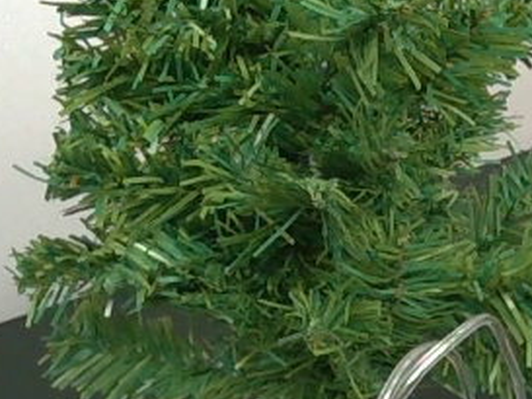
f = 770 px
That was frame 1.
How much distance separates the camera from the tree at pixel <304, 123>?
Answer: 0.285 meters
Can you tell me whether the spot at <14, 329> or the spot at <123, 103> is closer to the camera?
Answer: The spot at <123, 103>
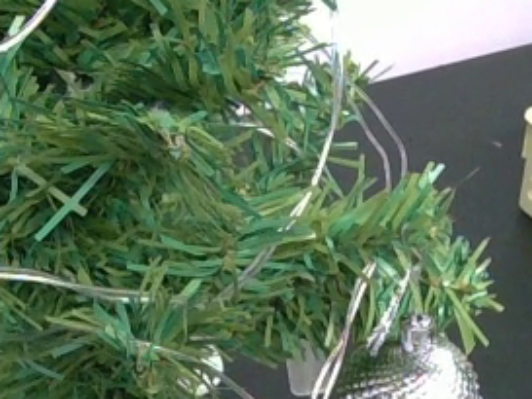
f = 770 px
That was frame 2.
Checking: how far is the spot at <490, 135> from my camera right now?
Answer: 0.686 meters
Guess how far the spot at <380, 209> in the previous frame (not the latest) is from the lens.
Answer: 0.256 meters
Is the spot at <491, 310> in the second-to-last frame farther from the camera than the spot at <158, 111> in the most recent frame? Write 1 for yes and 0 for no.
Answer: 1
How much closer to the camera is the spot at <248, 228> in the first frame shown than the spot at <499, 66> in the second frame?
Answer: 0.522 meters
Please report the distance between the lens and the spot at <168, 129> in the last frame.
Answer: 0.139 meters
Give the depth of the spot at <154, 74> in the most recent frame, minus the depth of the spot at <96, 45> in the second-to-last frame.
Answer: -0.079 meters
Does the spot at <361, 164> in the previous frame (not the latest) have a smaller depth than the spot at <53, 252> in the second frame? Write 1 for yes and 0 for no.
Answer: 0
